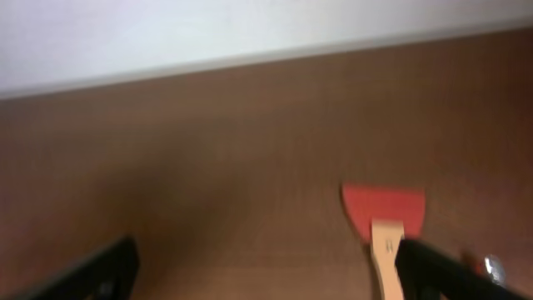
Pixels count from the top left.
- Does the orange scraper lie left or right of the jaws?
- Should be right.
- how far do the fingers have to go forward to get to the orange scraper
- About 19.1 cm, forward only.
